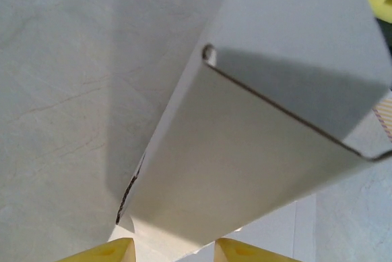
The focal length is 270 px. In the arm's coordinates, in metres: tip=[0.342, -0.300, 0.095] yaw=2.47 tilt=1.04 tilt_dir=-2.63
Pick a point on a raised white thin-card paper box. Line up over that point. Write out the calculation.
Raised white thin-card paper box: at (250, 165)
Where the gripper would land: (150, 257)
Error right in the image ≈ -0.013 m (as if seen from straight overhead; perspective puts the point's pixel right of the landing spot)
Error up in the image ≈ 0.011 m
Image right, in the arm's axes = (cos(yaw), sin(yaw)) = (cos(2.47), sin(2.47)) = (-0.783, 0.622)
Image up, in the arm's axes = (-sin(yaw), cos(yaw)) = (-0.622, -0.783)
Move = error right × image right + error up × image up = -0.013 × (-0.783, 0.622) + 0.011 × (-0.622, -0.783) = (0.003, -0.017) m
Goal = tip + move = (0.342, -0.300) + (0.003, -0.017) = (0.345, -0.317) m
Distance to move = √(0.003² + (-0.017)²) = 0.017 m
Already lined up (within 0.02 m)? 0.017 < 0.02, so yes
